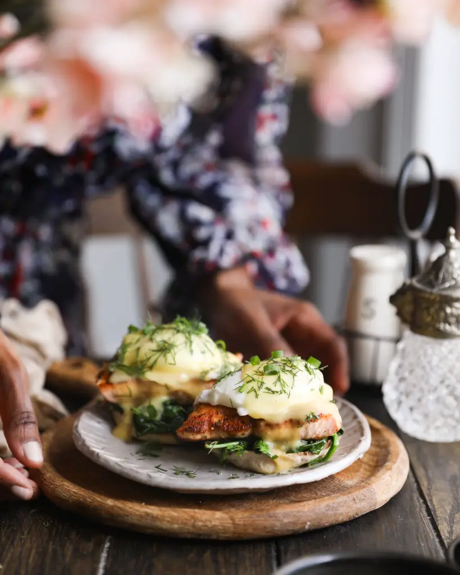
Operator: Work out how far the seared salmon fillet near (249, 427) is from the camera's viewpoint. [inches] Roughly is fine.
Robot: Approximately 28 inches
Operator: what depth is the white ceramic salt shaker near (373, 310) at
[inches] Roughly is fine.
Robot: Approximately 38 inches
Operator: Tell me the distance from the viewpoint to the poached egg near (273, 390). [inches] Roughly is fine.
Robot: Approximately 28 inches
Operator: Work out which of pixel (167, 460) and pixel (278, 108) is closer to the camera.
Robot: Pixel (167, 460)
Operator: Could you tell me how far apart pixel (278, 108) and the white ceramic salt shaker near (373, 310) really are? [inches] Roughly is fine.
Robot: Approximately 15 inches
